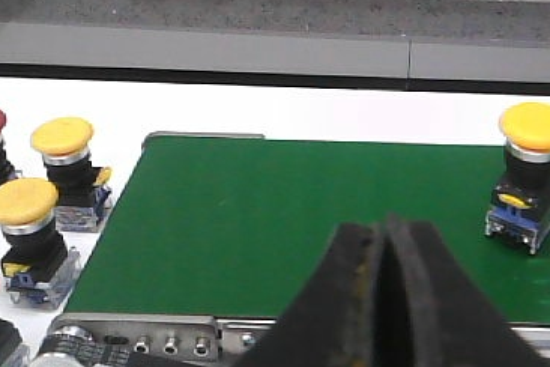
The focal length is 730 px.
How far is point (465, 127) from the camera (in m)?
0.623
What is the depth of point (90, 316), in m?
0.357
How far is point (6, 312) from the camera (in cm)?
44.7
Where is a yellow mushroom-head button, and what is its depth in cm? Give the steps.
Position in the image: (62, 136)
Edge pixels: (32, 136), (90, 136)
Apparent size = 90 - 32 = 58 px
Physical size ≈ 3.6 cm
Distance from the camera = focal length * physical size / apparent size = 730 * 3.6 / 58 = 45.3 cm
